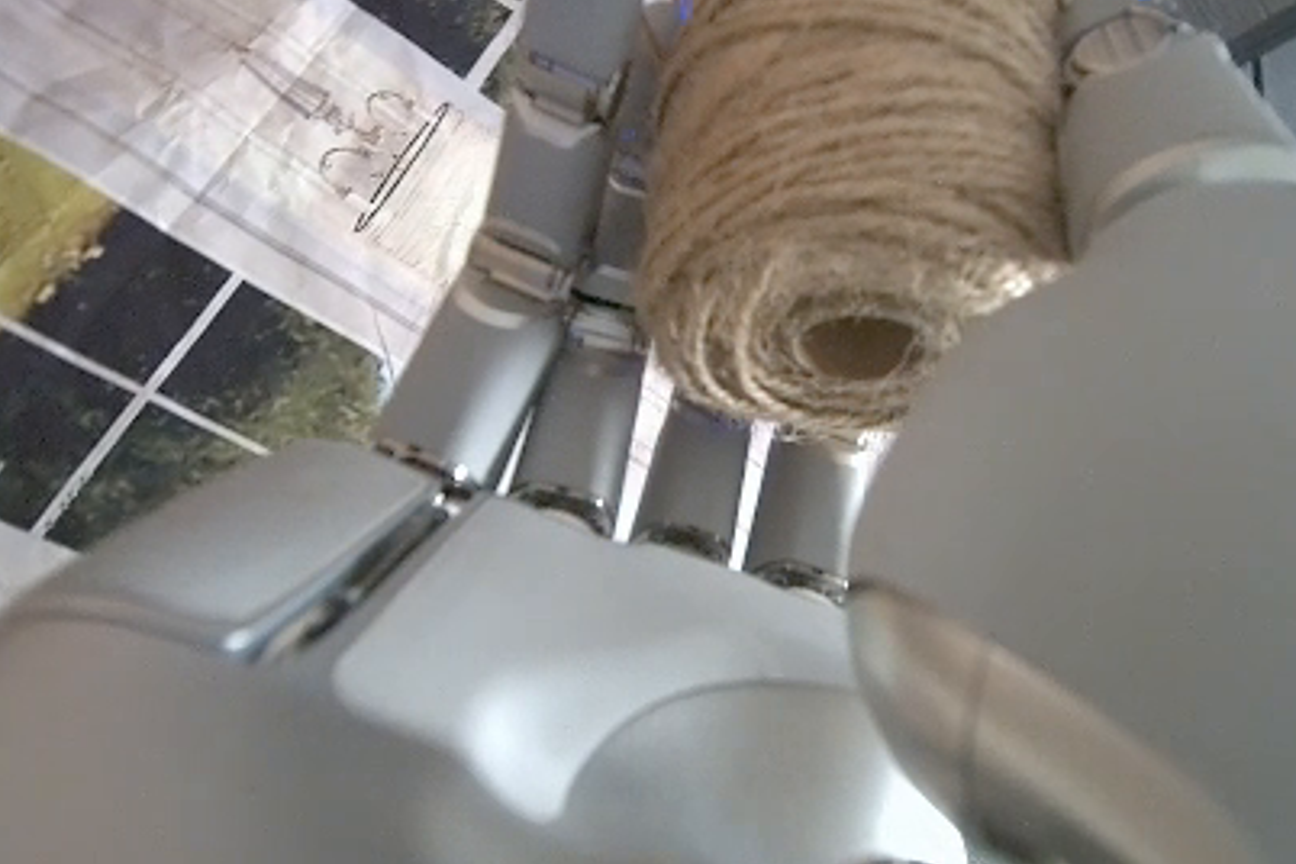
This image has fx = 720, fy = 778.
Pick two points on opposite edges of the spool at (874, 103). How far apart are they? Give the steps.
Actual size ≈ 5.1 cm
Edges: (661, 101), (1061, 106)
Size in pixels = √((1061 − 661)² + (106 − 101)²) = 400 px
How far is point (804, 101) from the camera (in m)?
0.083
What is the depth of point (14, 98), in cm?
36.6
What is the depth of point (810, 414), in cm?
11.0
